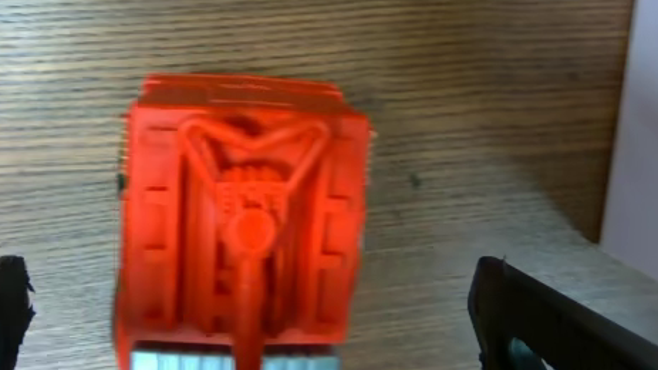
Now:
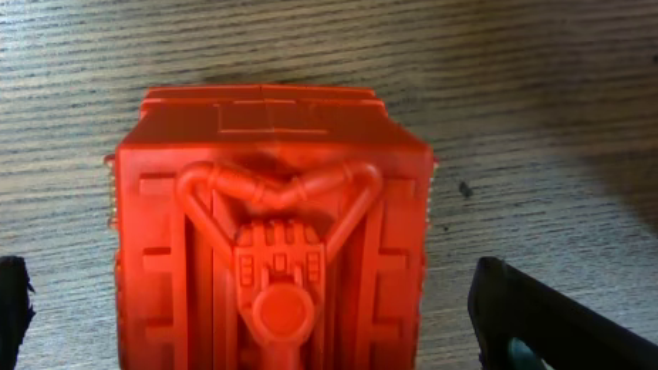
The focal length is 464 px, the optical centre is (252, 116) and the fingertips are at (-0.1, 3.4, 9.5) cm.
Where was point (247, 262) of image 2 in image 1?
[226, 193]
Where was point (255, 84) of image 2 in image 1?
[237, 75]
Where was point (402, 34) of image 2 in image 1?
[365, 43]
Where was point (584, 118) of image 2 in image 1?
[515, 123]
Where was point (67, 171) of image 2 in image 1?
[67, 148]
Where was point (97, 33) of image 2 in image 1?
[102, 28]
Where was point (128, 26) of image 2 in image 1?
[130, 23]
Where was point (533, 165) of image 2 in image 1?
[472, 162]
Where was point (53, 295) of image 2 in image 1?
[46, 261]
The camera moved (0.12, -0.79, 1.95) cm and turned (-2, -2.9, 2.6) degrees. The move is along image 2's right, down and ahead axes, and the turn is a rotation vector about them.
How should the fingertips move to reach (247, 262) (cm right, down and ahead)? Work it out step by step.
Match in image 1: (226, 193)
Lens distortion: small
With the camera's turn undone = (226, 193) rotated by (2, 2.9, -2.6) degrees = (253, 177)
Disparity in y = 177 - 262 = -85 px
Pixels from centre = 177 - 116 = 61 px
Depth = (focal length × move down - pixels from centre × move ahead) / disparity = (464 × (-0.79) - 61 × 1.95) / (-85) = (-366.56 - 118.95) / (-85) = -485.51 / (-85) = 5.7 cm
Right of the camera = (x - centre x) × depth / focal length = (247 - 252) × 5.7 / 464 = -0.1 cm
Down from the camera = (y - centre y) × depth / focal length = (262 - 116) × 5.7 / 464 = 1.8 cm
From the fingertips = (right, down, depth) - fingertips = (-0.1, 1.8, 5.7) - (-0.1, 3.4, 9.5) = (0.0, -1.6, -3.8) cm
Between the fingers? no
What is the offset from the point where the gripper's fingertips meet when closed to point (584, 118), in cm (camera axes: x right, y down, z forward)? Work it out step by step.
Match in image 1: (515, 123)
Lens distortion: small
With the camera's turn undone = (515, 123) rotated by (2, 2.9, -2.6) degrees = (547, 94)
Disparity in x = 547 - 584 = -37 px
Pixels from centre = 547 - 252 = 295 px
Depth = (focal length × move right - pixels from centre × move ahead) / disparity = (464 × 0.12 - 295 × 1.95) / (-37) = (55.68 - 575.25) / (-37) = -519.57 / (-37) = 14.0 cm
Right of the camera ≈ 10.2 cm
Down from the camera ≈ 0.1 cm
From the fingertips = (right, down, depth) - fingertips = (10.2, 0.1, 14.0) - (-0.1, 3.4, 9.5) = (10.3, -3.3, 4.5) cm
Between the fingers? no
